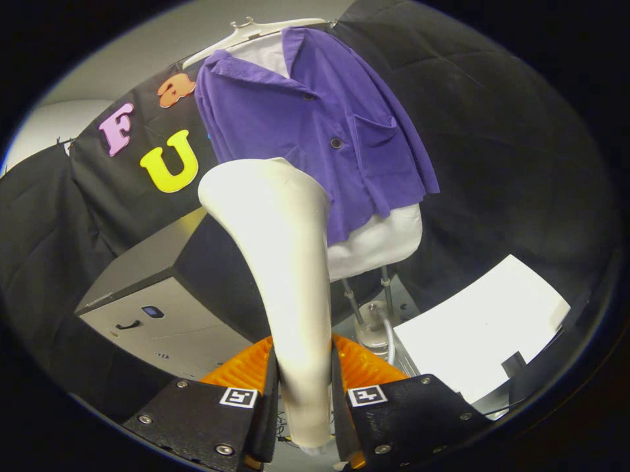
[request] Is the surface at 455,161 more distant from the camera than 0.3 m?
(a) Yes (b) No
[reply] a
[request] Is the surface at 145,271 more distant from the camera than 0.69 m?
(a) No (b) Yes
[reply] a
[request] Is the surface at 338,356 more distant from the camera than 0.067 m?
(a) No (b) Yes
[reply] b
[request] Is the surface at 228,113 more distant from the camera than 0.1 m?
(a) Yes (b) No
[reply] a
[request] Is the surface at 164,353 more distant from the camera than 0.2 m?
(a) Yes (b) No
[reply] a
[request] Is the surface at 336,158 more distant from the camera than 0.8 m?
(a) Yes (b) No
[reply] b
